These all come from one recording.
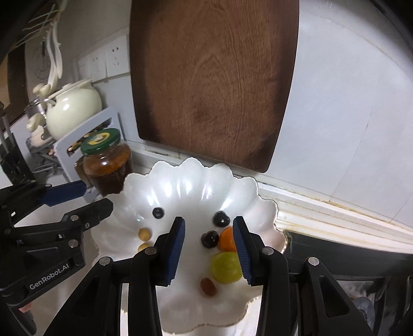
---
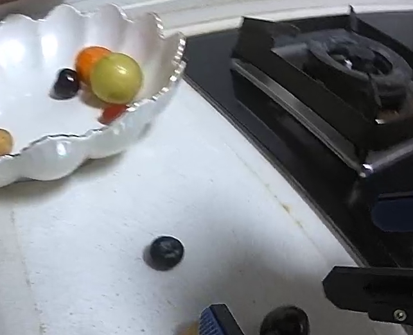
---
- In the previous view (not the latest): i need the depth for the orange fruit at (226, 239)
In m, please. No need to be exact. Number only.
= 0.22
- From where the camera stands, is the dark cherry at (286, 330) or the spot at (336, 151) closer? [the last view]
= dark cherry at (286, 330)
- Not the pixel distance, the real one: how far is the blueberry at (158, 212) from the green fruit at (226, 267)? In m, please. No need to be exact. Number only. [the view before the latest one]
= 0.15
